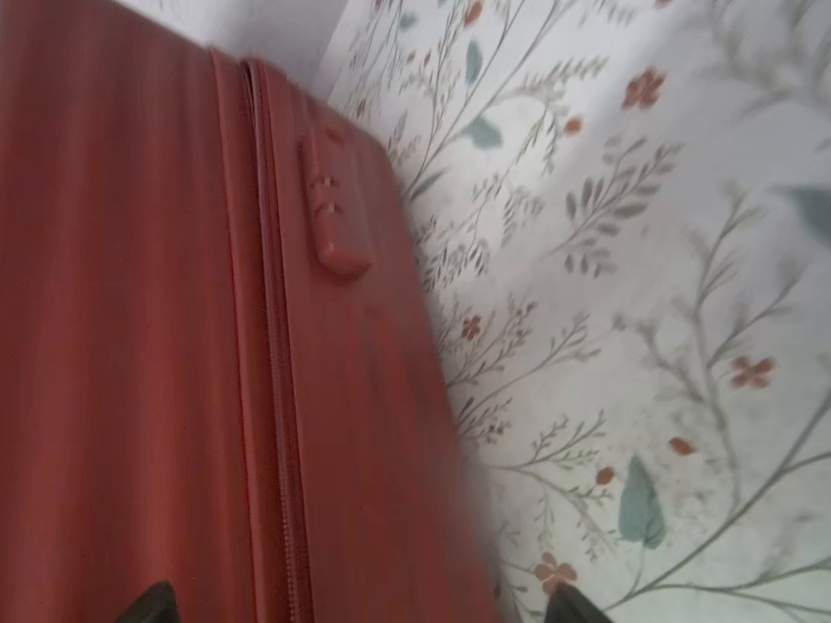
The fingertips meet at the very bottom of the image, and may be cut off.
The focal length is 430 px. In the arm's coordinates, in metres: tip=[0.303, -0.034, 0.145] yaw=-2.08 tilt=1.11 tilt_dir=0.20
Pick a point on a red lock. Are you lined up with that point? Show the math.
Red lock: at (334, 203)
Spot straight below the gripper: (614, 570)
Error right in the picture: about -0.058 m
Error up in the picture: about 0.146 m
Picture right, in the arm's axes = (cos(yaw), sin(yaw)) = (cos(-2.08), sin(-2.08)) = (-0.487, -0.873)
Picture up, in the arm's axes = (-sin(yaw), cos(yaw)) = (0.873, -0.487)
Move = error right * picture right + error up * picture up = -0.058 * (-0.487, -0.873) + 0.146 * (0.873, -0.487) = (0.156, -0.020) m
Target = tip + move = (0.303, -0.034) + (0.156, -0.020) = (0.459, -0.054) m
Distance to move = sqrt(0.156^2 + (-0.020)^2) = 0.157 m
Lined up (within 0.02 m)? 0.157 >= 0.02, so no
